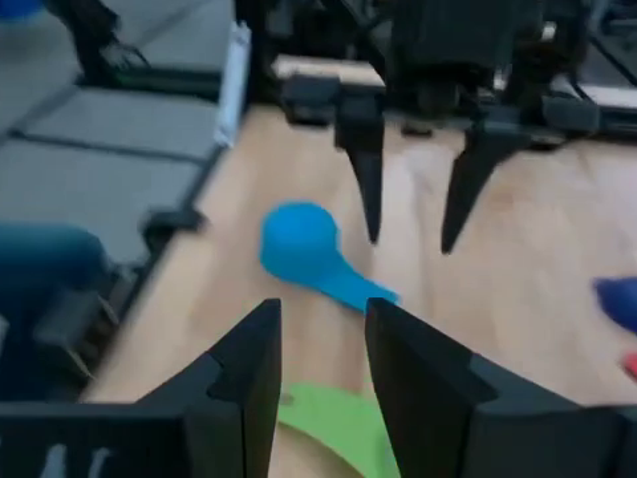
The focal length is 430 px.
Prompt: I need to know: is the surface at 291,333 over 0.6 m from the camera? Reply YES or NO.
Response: NO

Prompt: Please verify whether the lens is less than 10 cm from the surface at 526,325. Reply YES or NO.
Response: NO

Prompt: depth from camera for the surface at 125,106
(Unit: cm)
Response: About 233.4 cm.

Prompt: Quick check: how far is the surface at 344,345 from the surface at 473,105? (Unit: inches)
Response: That's roughly 7.2 in.

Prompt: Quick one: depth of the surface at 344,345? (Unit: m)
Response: Close to 0.321 m.

